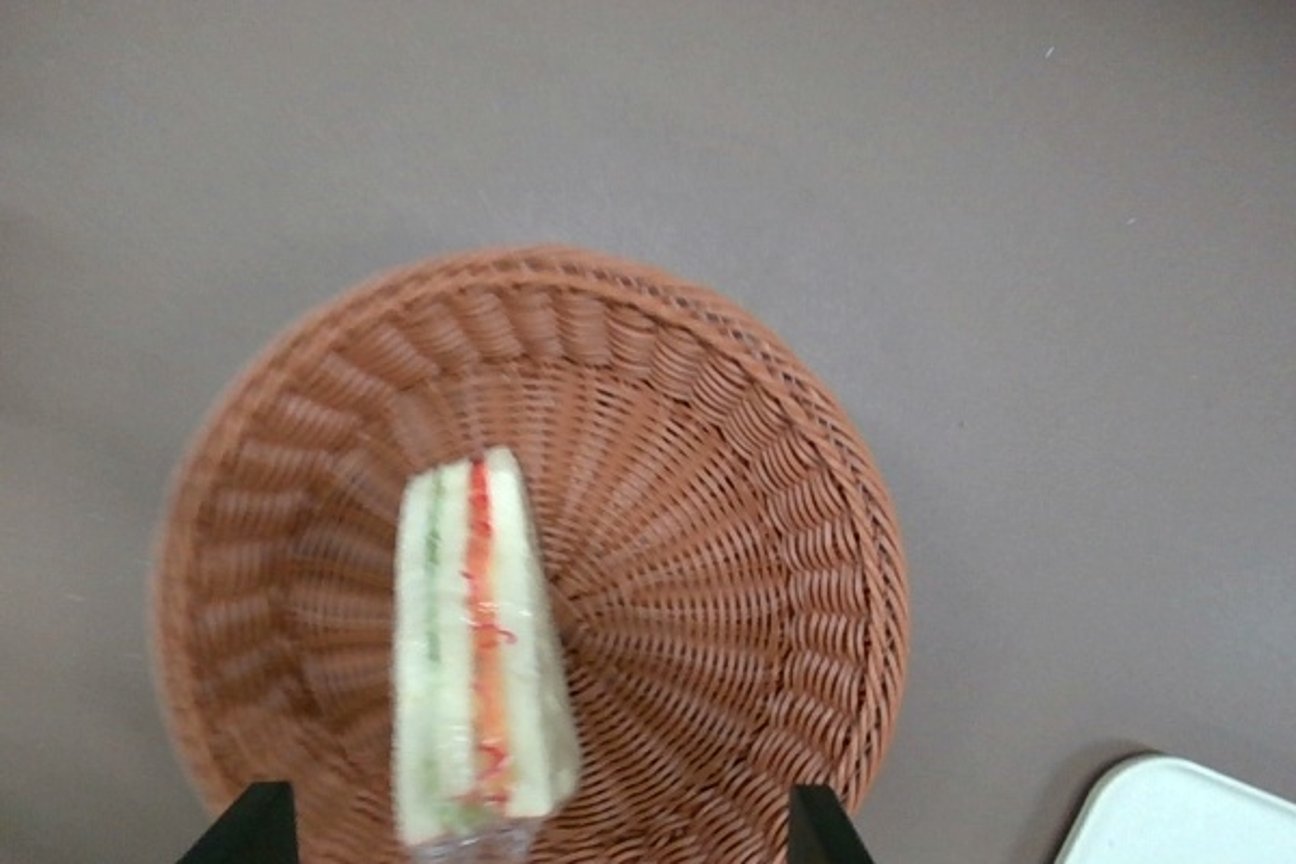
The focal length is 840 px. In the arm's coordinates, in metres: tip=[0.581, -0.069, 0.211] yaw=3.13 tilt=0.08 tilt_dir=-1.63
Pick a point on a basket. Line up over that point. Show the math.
Basket: pixel (778, 562)
Where the gripper would land: (578, 609)
Offset right in the picture ≈ 0.087 m
Offset up in the picture ≈ 0.020 m
Picture right, in the arm's axes = (cos(yaw), sin(yaw)) = (cos(3.13), sin(3.13)) = (-1.000, 0.012)
Picture up, in the arm's axes = (-sin(yaw), cos(yaw)) = (-0.012, -1.000)
Move = offset right × picture right + offset up × picture up = 0.087 × (-1.000, 0.012) + 0.020 × (-0.012, -1.000) = (-0.087, -0.019) m
Goal = tip + move = (0.581, -0.069) + (-0.087, -0.019) = (0.494, -0.088) m
Length of the move = √((-0.087)² + (-0.019)²) = 0.089 m
Already lined up (within 0.02 m)? 0.089 ≥ 0.02, so no
